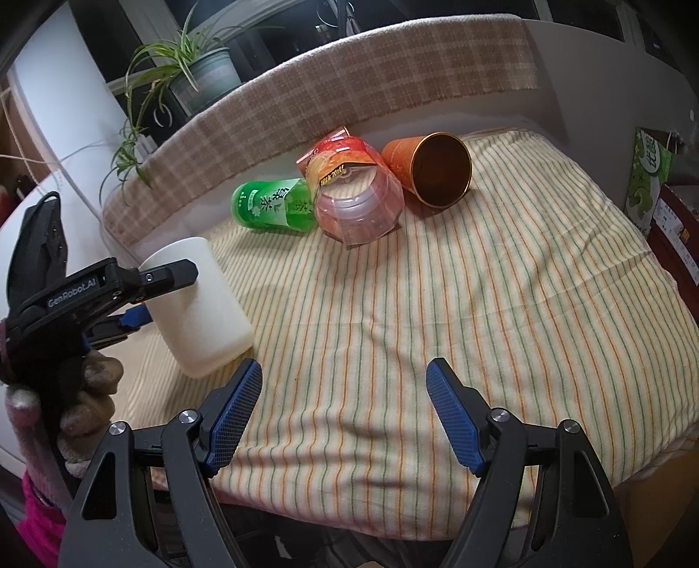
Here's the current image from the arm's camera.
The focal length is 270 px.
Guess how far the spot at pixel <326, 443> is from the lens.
Looks like 0.141 m.
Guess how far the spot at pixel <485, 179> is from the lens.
Looks like 0.228 m.
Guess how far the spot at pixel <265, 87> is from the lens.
Looks like 0.281 m.
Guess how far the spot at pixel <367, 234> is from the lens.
Looks like 0.235 m.
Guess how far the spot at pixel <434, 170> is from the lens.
Looks like 0.240 m.
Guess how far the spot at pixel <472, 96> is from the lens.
Looks like 0.272 m.
